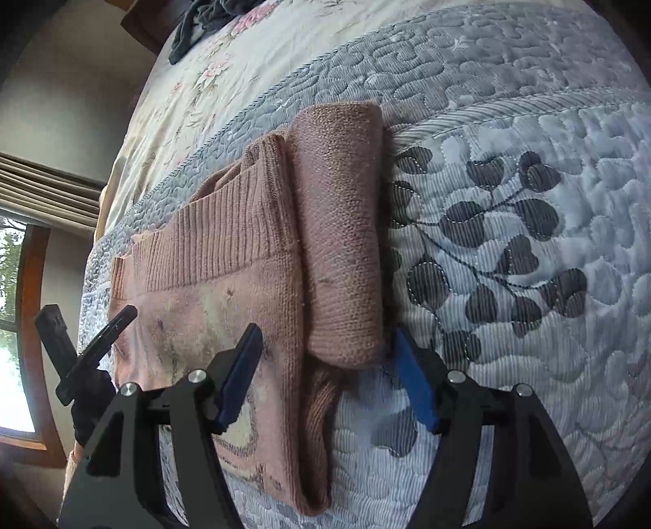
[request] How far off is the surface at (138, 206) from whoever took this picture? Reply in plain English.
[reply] The picture puts the surface at (138, 206) at a depth of 40.4cm.
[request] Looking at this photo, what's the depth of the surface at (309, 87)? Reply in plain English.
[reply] The estimated depth of the surface at (309, 87) from the camera is 20.2cm.
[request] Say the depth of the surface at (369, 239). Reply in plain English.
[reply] Seen from the camera, the surface at (369, 239) lies at a depth of 11.2cm.
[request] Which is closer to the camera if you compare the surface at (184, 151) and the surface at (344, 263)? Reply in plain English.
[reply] In the depth comparison of the surface at (184, 151) and the surface at (344, 263), the closer one is the surface at (344, 263).
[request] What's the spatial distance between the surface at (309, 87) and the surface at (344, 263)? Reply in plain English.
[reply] Measured point to point, the surface at (309, 87) and the surface at (344, 263) are 20.1cm apart.
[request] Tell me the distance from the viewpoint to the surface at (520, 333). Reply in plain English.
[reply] From the look of it, the surface at (520, 333) is 8.0cm from the camera.
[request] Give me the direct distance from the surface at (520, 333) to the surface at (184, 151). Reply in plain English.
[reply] The distance of the surface at (520, 333) from the surface at (184, 151) is about 49.1cm.
